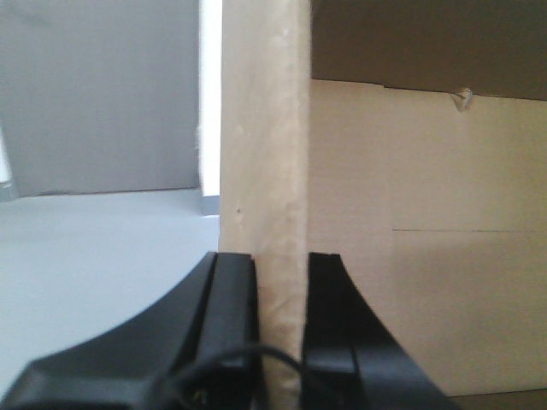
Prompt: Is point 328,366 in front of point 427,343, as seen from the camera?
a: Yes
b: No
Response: a

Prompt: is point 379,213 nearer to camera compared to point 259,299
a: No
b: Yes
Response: a

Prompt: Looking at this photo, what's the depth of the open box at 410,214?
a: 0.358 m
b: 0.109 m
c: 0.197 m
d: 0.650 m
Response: a

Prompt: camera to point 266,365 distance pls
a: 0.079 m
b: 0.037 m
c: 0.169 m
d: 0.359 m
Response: a

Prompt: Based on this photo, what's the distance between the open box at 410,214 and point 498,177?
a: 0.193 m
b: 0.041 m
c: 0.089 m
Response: c

